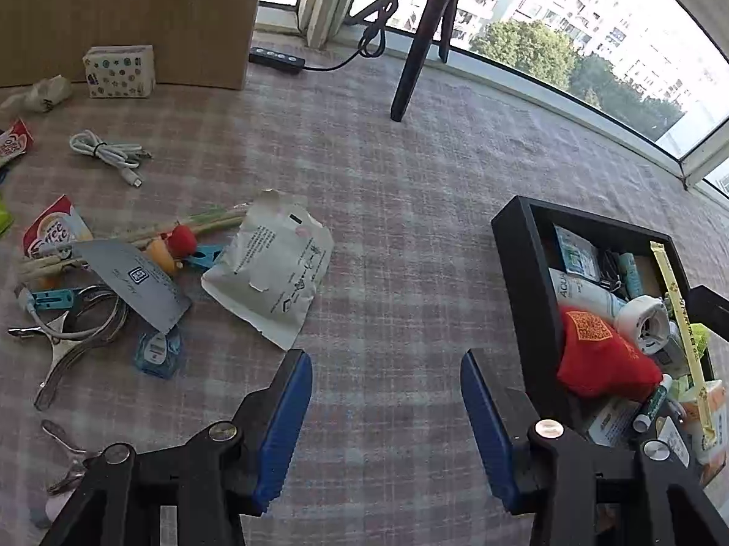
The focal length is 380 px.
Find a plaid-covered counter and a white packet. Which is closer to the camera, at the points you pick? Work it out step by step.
Plaid-covered counter: pixel (395, 211), depth: about 33.1 cm
White packet: pixel (272, 266), depth: about 24.0 cm
Compare the depths: 24.0 < 33.1
Closer: white packet
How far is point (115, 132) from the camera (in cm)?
26.6
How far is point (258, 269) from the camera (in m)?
0.23
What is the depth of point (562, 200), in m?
0.44
